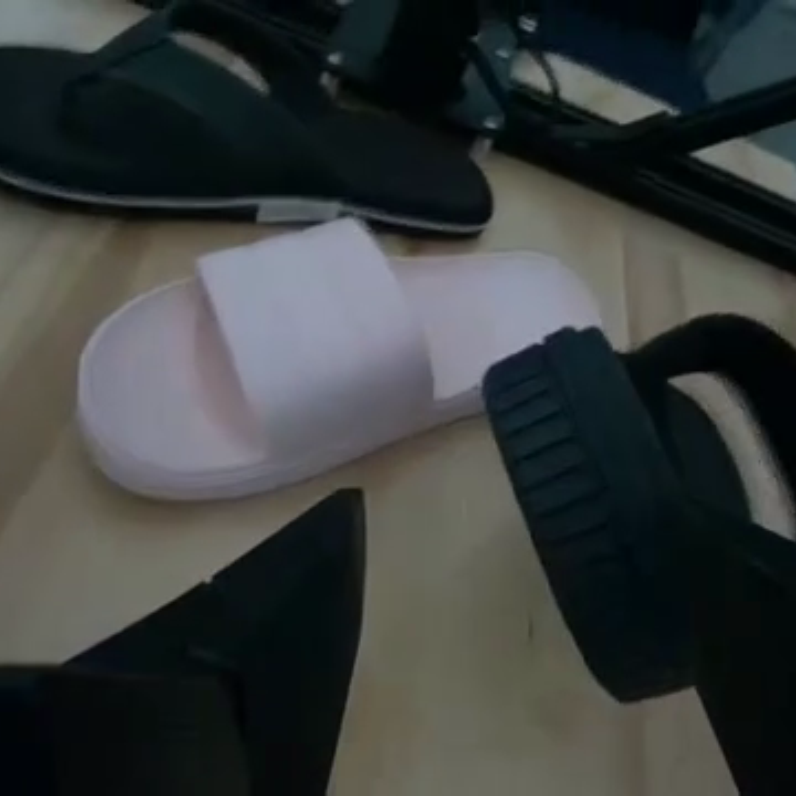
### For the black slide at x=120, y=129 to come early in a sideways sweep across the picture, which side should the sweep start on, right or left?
Left.

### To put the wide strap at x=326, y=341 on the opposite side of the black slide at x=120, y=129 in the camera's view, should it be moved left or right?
Left.

